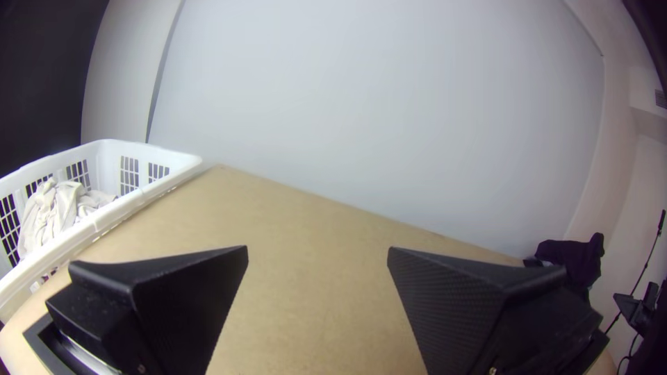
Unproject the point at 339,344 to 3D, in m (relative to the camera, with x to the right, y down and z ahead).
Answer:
(0.023, 0.156, 0.208)

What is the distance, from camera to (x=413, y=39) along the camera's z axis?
1.791 ft

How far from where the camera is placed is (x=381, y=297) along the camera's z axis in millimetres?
296

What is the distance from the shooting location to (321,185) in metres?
0.703

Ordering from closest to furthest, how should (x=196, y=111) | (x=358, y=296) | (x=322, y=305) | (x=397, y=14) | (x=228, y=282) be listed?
(x=228, y=282), (x=322, y=305), (x=358, y=296), (x=397, y=14), (x=196, y=111)

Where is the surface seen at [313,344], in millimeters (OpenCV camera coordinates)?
(-3, 150, 202)

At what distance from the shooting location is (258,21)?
0.567 metres

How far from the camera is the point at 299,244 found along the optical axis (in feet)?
1.187

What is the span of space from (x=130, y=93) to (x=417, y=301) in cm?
104.5

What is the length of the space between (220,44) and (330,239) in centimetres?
65.1

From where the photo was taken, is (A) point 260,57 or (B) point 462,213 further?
(B) point 462,213

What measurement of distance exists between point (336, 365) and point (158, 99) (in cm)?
89.5

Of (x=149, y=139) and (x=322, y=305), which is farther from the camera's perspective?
(x=149, y=139)

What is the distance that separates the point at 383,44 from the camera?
0.563m

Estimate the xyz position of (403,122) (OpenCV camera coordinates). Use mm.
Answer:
(245, -196, 627)

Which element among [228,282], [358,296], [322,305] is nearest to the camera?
[228,282]

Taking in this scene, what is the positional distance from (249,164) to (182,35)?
20.78 inches

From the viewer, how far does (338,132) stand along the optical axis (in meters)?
0.652

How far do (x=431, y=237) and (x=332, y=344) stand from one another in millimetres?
443

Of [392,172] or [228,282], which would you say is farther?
[392,172]

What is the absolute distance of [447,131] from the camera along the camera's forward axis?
62.0cm

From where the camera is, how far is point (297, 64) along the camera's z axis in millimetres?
603

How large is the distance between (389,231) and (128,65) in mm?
1085
